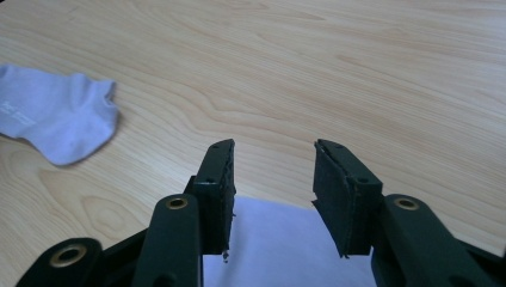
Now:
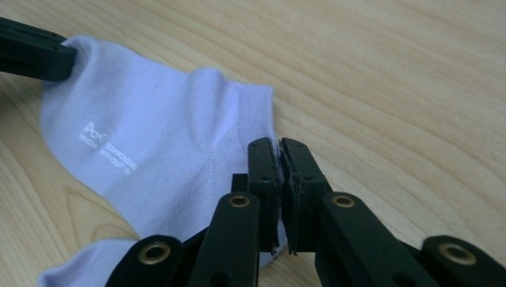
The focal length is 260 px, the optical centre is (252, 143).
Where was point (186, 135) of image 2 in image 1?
[65, 104]
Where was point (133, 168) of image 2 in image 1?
[33, 123]
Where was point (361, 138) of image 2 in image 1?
[153, 93]
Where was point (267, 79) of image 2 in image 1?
[115, 74]
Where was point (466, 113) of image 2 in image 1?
[204, 74]
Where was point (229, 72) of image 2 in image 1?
[96, 73]
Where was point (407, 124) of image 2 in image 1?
[177, 84]
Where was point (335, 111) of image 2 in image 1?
[145, 83]
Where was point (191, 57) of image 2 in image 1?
[76, 69]
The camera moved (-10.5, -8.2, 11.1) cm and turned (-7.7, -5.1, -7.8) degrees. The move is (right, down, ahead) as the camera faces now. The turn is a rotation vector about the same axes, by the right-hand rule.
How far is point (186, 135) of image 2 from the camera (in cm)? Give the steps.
Same point in image 1: (65, 104)
Lens distortion: small
Without the rotation = (65, 104) rotated by (7.7, 5.1, 7.8) degrees = (101, 47)
Shift in y = 47 - 135 = -88 px
Pixels from centre = 47 - 143 = -96 px
Depth = (focal length * move down - pixels from centre * move ahead) / shift = (260 * (-8.2) - (-96) * 11.1) / (-88) = (-2132 - (-1065.6)) / (-88) = -1066.4 / (-88) = 12.1 cm
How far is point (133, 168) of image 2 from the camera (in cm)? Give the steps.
Same point in image 1: (33, 123)
Lens distortion: small
Without the rotation = (33, 123) rotated by (7.7, 5.1, 7.8) degrees = (72, 63)
Shift in y = 63 - 168 = -105 px
Pixels from centre = 63 - 143 = -80 px
Depth = (focal length * move down - pixels from centre * move ahead) / shift = (260 * (-8.2) - (-80) * 11.1) / (-105) = (-2132 - (-888)) / (-105) = -1244 / (-105) = 11.8 cm
